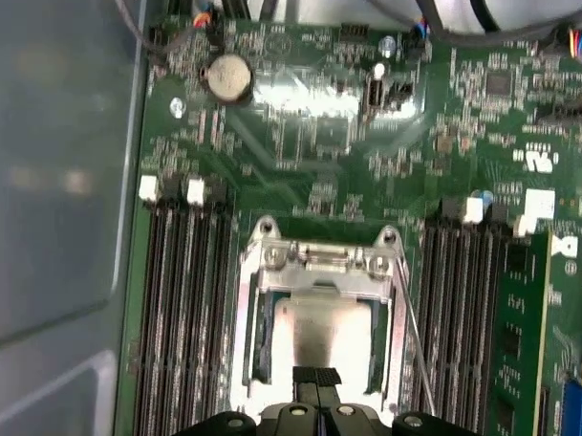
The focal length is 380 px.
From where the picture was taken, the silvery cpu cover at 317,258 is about 6.5 inches away.
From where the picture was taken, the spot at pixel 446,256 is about 6.6 inches away.
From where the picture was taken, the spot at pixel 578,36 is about 6.1 inches away.
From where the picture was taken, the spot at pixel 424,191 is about 6.8 inches away.
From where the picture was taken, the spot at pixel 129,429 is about 6.7 inches away.
